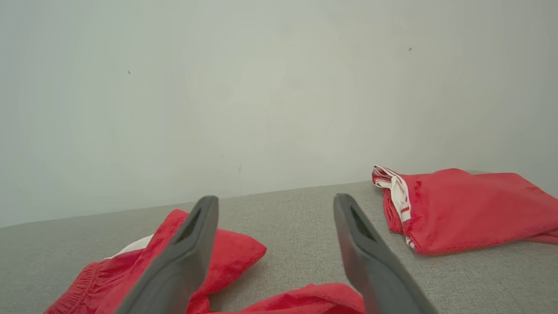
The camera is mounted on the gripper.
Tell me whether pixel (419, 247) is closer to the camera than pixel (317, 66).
Yep
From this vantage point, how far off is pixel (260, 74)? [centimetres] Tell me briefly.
Roughly 61.4 centimeters.
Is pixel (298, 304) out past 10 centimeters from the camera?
Yep
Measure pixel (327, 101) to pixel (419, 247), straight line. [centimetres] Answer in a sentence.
That's roughly 40.2 centimeters.
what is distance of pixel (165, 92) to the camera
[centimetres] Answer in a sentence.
It's roughly 63.7 centimeters from the lens.
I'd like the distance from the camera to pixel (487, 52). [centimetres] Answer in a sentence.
I'd say 57.2 centimeters.
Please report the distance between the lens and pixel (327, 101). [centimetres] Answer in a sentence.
I'd estimate 61.8 centimeters.
